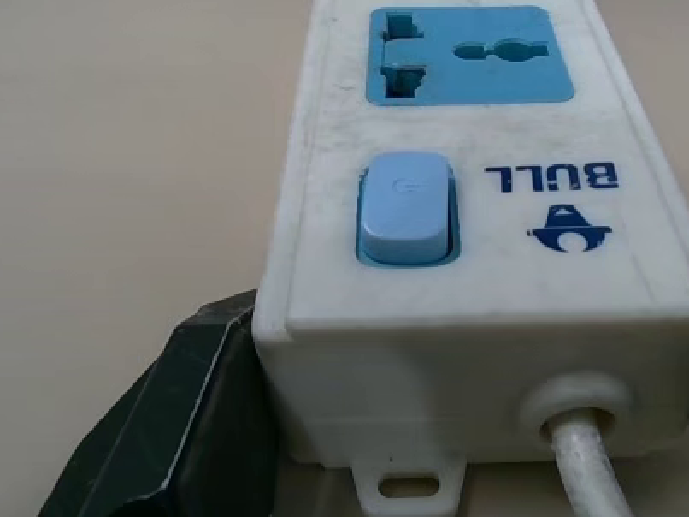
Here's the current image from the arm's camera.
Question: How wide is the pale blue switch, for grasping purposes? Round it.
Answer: 1 centimetre

